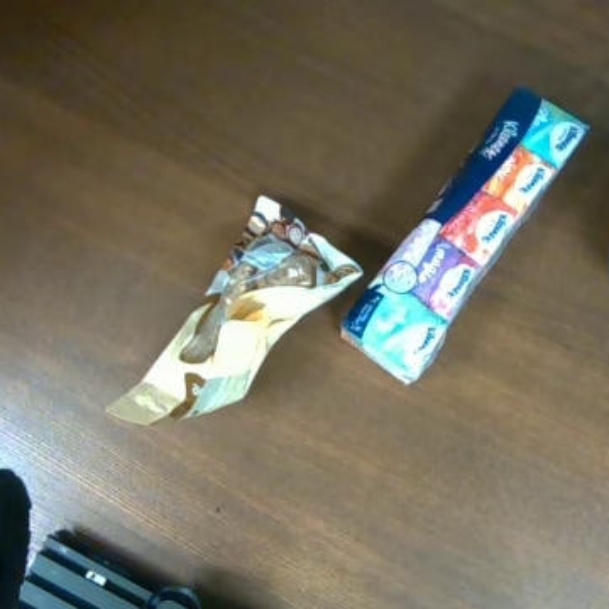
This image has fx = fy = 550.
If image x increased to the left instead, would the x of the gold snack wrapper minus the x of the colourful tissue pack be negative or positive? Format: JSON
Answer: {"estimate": "positive"}
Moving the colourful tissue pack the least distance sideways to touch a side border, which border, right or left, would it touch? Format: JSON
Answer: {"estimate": "right"}
